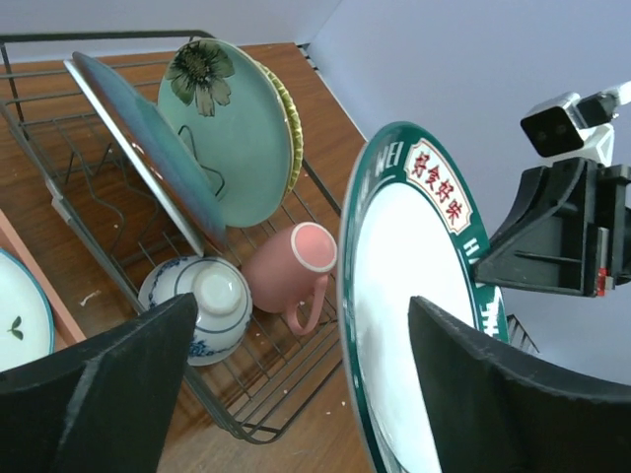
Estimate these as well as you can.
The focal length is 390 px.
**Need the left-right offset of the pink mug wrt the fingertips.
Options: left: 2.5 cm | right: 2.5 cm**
left: 2.5 cm

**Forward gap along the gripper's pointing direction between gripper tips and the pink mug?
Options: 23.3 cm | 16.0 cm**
16.0 cm

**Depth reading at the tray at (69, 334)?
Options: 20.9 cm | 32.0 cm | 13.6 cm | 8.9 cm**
32.0 cm

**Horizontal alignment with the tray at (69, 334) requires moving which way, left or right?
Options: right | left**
left

